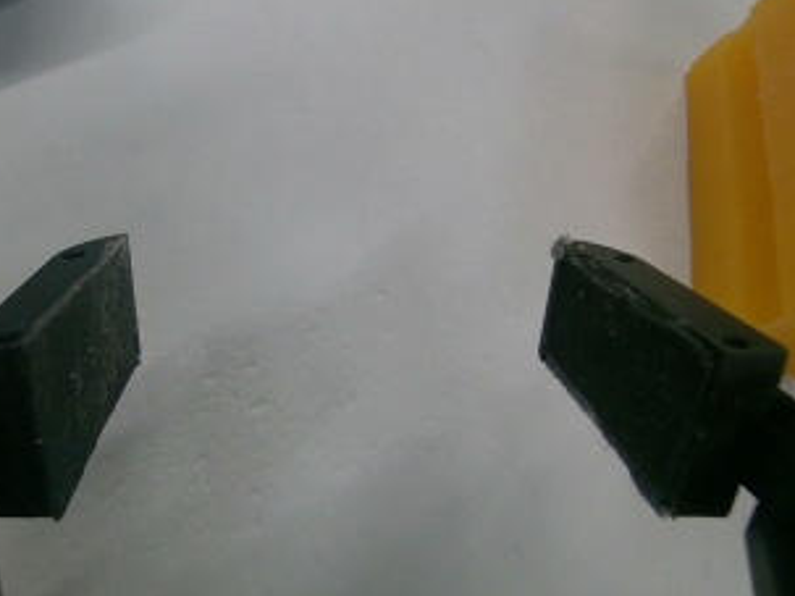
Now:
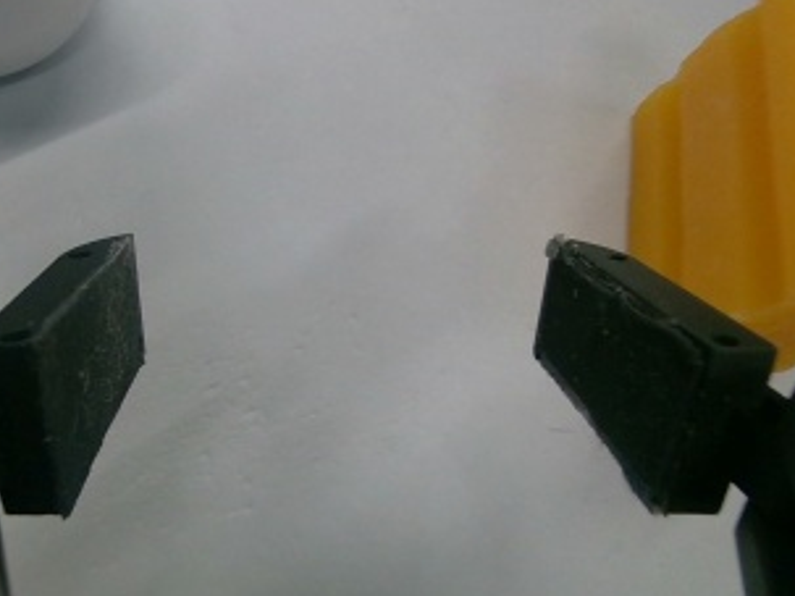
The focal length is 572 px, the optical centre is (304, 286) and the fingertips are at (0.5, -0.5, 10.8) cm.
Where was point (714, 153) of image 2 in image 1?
out of view
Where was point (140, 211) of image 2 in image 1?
[128, 169]
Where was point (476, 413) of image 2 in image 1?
[529, 409]
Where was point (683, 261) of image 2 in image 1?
[771, 236]
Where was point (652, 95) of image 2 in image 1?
[712, 49]
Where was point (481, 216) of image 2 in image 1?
[523, 180]
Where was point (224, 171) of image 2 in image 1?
[226, 125]
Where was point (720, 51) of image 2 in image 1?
out of view
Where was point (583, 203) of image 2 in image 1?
[638, 168]
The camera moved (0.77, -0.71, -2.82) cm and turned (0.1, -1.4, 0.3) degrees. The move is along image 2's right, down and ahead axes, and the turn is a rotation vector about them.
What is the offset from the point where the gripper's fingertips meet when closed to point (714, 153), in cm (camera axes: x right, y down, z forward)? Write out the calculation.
Same point in image 1: out of view, so can't triangulate
Depth ~ 16.4 cm
Right of the camera ~ 11.9 cm
Down from the camera ~ -3.9 cm
Offset = (right, down, depth) - fingertips = (11.9, -3.9, 16.4) - (0.5, -0.5, 10.8) = (11.4, -3.4, 5.6) cm
Would closing now pinch that exact spot? no
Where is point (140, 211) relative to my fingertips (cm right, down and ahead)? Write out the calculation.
Same point in image 1: (128, 169)
Lens distortion: small
With the camera's turn undone = (128, 169) rotated by (-0.1, 1.4, -0.3) degrees = (143, 172)
Shift in y = 172 - 211 = -39 px
Pixels from centre = 172 - 286 = -114 px
Depth = (focal length * move down - pixels from centre * move ahead) / shift = (572 * (-0.71) - (-114) * (-2.82)) / (-39) = (-406.12 - 321.48) / (-39) = -727.6 / (-39) = 18.7 cm
Right of the camera = (x - centre x) * depth / focal length = (140 - 304) * 18.7 / 572 = -5.4 cm
Down from the camera = (y - centre y) * depth / focal length = (211 - 286) * 18.7 / 572 = -2.5 cm
Offset = (right, down, depth) - fingertips = (-5.4, -2.5, 18.7) - (0.5, -0.5, 10.8) = (-5.9, -2.0, 7.9) cm
Would closing now pinch that exact spot? no
